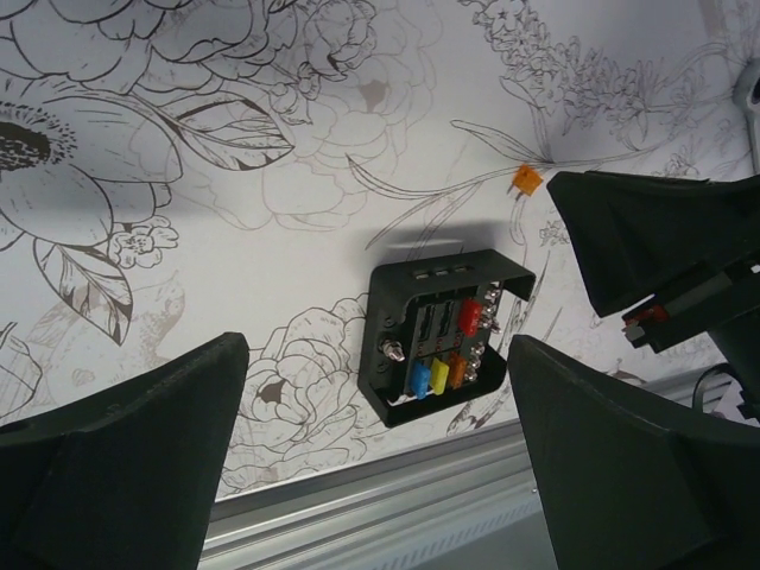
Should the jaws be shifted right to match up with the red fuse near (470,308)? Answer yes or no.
Yes.
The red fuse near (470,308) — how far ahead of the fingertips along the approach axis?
6.6 centimetres.
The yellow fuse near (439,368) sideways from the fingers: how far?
Right: 3.9 centimetres.
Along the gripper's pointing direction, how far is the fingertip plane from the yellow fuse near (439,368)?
4.7 centimetres.
